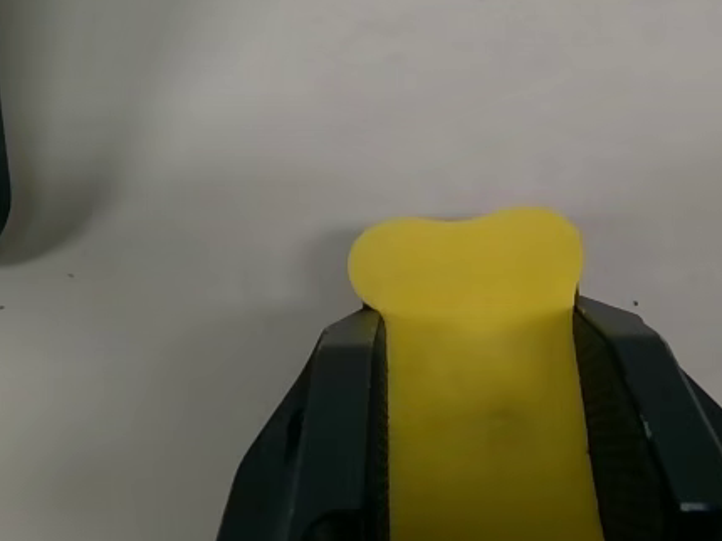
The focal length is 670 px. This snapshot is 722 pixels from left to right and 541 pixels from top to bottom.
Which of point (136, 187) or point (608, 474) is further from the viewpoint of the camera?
point (136, 187)

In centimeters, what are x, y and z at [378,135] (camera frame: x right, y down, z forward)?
(0.3, -2.5, 12.0)

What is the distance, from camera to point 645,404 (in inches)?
2.63

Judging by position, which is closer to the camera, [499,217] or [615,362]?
[615,362]

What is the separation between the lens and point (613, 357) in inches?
2.94

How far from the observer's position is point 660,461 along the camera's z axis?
0.204 feet

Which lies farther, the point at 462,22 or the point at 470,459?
the point at 462,22

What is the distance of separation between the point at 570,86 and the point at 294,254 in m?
0.061

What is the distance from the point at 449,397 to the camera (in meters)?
0.088

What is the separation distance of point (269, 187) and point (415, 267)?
35 mm

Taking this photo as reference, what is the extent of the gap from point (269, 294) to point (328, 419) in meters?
0.048

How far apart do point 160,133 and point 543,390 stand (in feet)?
0.261

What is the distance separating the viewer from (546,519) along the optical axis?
0.263 feet

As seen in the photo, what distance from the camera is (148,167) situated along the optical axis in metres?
0.119

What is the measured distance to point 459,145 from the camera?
120 mm

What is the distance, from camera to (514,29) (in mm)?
127

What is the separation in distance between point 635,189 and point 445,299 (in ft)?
0.160

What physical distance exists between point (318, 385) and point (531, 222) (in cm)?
4.7

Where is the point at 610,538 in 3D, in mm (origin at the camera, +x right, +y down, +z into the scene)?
(29, 31, 74)

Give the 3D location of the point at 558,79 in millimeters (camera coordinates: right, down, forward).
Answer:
(38, -36, 124)

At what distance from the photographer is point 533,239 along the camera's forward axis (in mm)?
99
